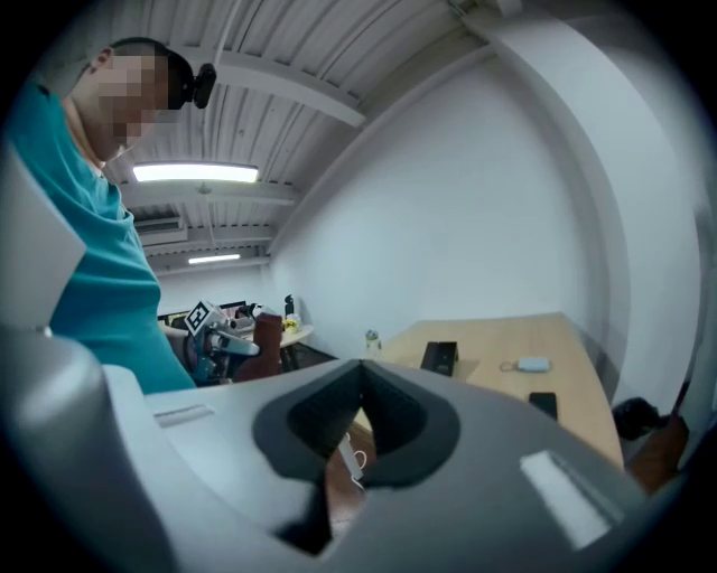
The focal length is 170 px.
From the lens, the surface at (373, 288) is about 5.4 ft away.
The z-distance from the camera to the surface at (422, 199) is 3.7 ft.
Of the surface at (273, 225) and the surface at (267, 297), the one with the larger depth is the surface at (267, 297).
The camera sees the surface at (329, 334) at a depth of 8.1 ft.
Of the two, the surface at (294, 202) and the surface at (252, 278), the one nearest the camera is the surface at (294, 202).
